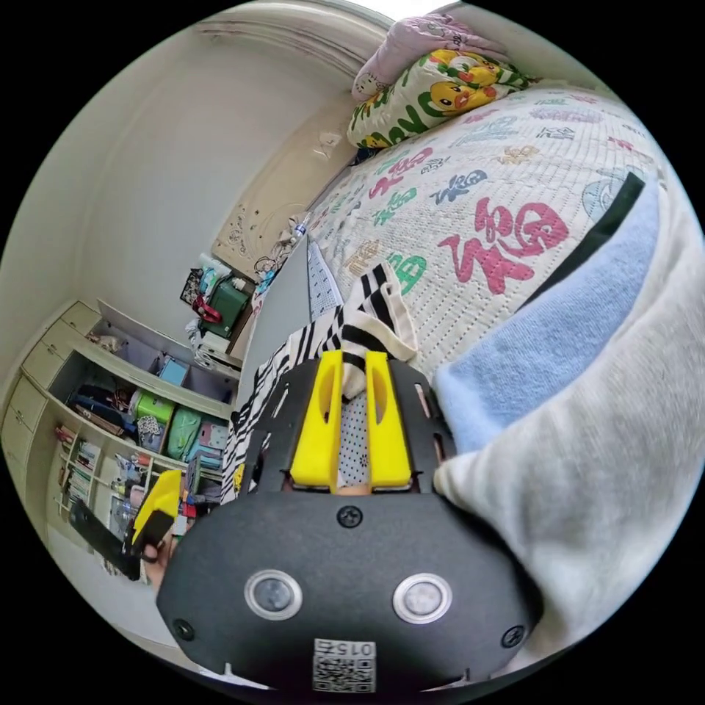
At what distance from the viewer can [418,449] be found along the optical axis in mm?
65

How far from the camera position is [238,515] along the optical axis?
1.60 inches

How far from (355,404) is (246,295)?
1821 millimetres

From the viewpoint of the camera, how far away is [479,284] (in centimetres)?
14.2

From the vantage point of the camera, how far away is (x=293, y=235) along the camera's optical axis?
1138 millimetres

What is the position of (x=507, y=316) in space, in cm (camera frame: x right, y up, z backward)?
(10.4, 2.6, -11.6)

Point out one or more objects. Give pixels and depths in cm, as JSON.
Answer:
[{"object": "striped sleeve", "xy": [378, 305], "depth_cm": 21.4}]

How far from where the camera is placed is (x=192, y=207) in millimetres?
1166

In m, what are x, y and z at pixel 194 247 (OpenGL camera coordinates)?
(-1.442, 0.977, -1.390)

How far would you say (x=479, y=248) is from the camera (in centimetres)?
15.0

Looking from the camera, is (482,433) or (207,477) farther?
(207,477)

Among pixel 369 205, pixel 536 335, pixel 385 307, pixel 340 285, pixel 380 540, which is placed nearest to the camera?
pixel 380 540

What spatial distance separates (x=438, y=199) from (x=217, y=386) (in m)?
2.853

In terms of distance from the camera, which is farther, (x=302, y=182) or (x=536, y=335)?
(x=302, y=182)

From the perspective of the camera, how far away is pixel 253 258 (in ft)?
5.184

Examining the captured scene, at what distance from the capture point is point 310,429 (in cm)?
7.3

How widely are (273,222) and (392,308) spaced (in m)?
1.793

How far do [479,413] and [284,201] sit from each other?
194.2 centimetres
